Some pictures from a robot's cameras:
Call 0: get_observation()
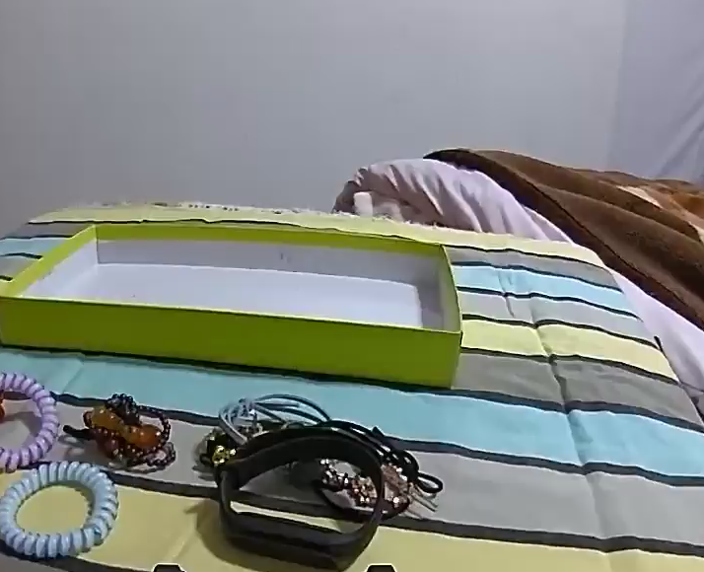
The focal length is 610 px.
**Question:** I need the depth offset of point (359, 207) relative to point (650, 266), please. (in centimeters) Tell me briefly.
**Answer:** The extra depth of point (359, 207) over point (650, 266) is 19.7cm.

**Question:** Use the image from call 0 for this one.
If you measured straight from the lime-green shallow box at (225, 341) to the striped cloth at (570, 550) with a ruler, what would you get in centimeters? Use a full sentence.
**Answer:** The vector from the lime-green shallow box at (225, 341) to the striped cloth at (570, 550) has a length of 20.7cm.

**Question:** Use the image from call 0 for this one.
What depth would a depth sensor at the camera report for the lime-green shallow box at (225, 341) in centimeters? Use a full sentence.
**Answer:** The camera sees the lime-green shallow box at (225, 341) at a depth of 32.6cm.

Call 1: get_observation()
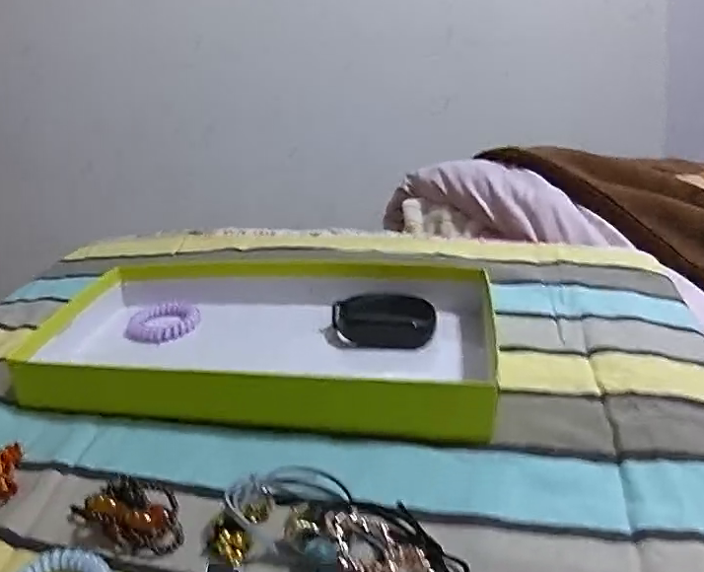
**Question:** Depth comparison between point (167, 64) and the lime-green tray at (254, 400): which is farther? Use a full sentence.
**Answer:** Between point (167, 64) and the lime-green tray at (254, 400), the one lying at greater depth is point (167, 64).

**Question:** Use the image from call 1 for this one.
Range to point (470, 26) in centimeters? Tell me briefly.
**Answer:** The estimated depth of point (470, 26) from the camera is 148.0cm.

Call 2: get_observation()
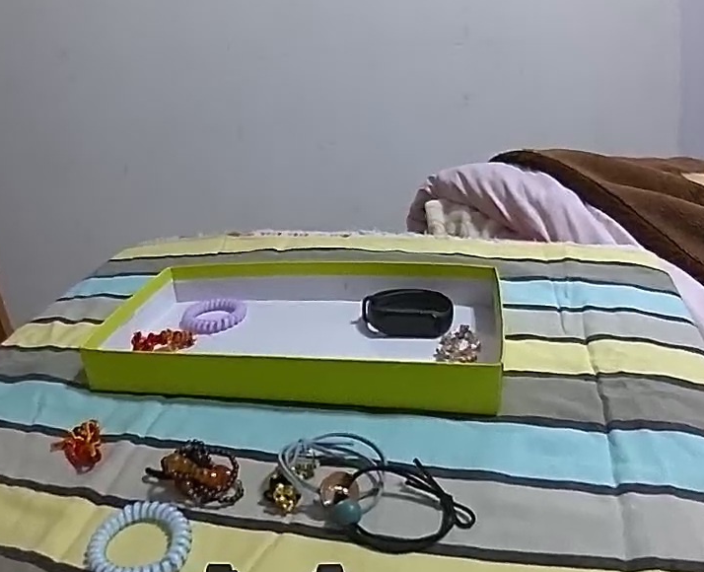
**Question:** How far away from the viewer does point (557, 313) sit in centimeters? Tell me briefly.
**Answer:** The distance between the lens and point (557, 313) is 46.4cm.

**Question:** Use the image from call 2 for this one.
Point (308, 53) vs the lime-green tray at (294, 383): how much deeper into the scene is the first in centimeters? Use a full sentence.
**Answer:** The depth gap between the lime-green tray at (294, 383) and the farther point (308, 53) is 106.7cm.

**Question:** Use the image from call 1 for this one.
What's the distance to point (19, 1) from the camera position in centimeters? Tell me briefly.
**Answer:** The z-distance from the camera to point (19, 1) is 113.6cm.

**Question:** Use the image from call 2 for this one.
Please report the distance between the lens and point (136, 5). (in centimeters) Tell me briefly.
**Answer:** Point (136, 5) is at a depth of 127.5cm.

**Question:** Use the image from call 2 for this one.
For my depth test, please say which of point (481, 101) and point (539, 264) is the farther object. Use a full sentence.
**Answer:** Comparing point (481, 101) with point (539, 264), the object at greater depth is point (481, 101).

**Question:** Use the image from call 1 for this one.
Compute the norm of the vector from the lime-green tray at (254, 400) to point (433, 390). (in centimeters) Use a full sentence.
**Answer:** The vector from the lime-green tray at (254, 400) to point (433, 390) has a length of 9.0cm.

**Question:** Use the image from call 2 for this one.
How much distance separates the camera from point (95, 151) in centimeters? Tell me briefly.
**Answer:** Looking through the camera, point (95, 151) is about 137.5cm away.

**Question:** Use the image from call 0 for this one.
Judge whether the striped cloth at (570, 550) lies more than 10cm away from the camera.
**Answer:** yes

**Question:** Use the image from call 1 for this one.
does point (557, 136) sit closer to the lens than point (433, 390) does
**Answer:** no

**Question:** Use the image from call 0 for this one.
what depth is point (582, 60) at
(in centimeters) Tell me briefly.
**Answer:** The z-distance from the camera to point (582, 60) is 175.9cm.

